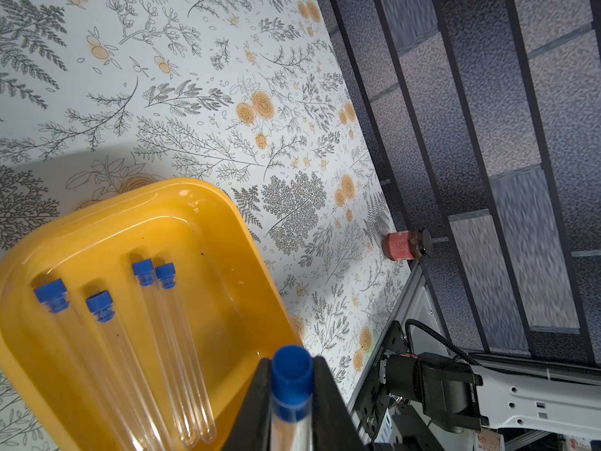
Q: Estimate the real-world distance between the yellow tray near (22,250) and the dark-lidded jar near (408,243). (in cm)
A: approximately 53 cm
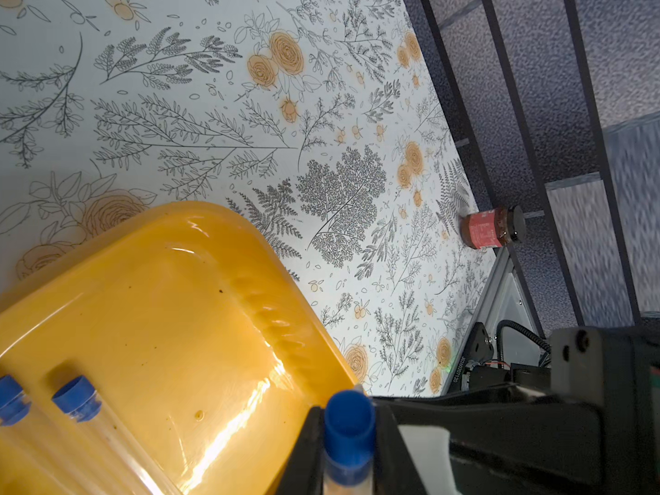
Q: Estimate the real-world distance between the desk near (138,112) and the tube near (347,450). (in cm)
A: approximately 24 cm
